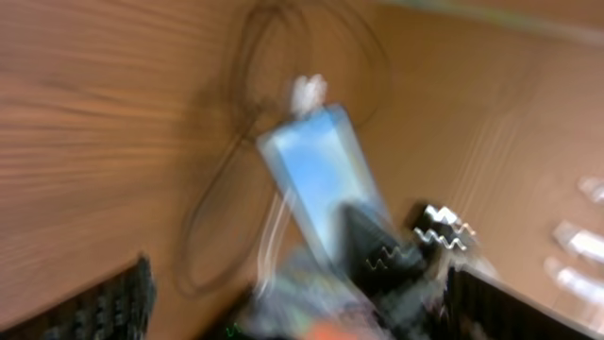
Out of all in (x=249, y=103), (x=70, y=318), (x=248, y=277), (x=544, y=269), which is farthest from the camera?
(x=544, y=269)

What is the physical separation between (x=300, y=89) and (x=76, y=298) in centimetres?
48.5

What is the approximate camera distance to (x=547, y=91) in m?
0.803

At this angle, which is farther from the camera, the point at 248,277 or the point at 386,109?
the point at 386,109

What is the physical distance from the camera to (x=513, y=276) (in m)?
0.900

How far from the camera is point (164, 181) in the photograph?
0.300 meters

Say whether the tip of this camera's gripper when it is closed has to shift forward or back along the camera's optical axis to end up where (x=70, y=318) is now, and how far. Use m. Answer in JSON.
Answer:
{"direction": "back", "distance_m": 0.034}

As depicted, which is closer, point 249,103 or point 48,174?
point 48,174

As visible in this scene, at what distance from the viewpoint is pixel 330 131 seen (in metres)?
0.289

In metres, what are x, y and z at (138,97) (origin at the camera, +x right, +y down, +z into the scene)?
(-0.128, -0.057, 0.237)

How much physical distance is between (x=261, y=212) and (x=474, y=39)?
0.739 m

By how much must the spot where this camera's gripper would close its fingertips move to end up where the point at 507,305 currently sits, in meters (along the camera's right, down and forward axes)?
(0.047, -0.003, -0.027)

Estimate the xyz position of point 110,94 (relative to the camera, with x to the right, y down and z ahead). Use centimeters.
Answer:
(-13.5, -5.3, 21.4)

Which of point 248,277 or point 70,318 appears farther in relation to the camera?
point 248,277

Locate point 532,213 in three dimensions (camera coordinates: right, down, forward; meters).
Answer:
(0.651, 0.122, 0.859)

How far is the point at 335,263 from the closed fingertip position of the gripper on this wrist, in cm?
20.7

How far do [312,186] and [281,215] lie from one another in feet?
1.596

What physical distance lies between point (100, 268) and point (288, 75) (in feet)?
1.271

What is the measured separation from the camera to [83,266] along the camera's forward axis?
9.35 inches

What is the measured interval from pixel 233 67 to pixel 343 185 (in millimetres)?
187

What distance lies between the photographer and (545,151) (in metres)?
0.826

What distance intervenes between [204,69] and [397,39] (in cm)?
74.5

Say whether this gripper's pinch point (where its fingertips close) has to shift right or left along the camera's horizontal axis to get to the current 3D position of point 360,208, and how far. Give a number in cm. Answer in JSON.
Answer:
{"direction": "right", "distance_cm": 5.7}

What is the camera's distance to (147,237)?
30.1cm

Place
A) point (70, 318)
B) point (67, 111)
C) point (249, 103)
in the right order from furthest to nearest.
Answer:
1. point (249, 103)
2. point (67, 111)
3. point (70, 318)

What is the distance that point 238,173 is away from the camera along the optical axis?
0.455m

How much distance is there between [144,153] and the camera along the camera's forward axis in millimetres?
262
